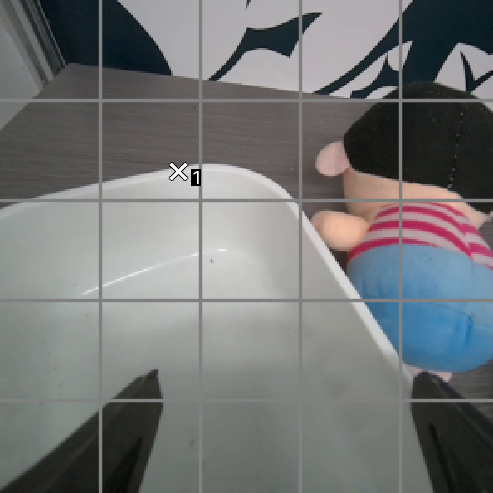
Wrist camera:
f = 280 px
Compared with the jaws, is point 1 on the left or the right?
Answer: I'm going with left.
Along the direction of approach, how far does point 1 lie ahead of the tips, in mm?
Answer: Point 1: 87 millimeters.
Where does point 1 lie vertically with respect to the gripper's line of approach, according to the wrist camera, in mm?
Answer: I'd say 50 millimeters up.
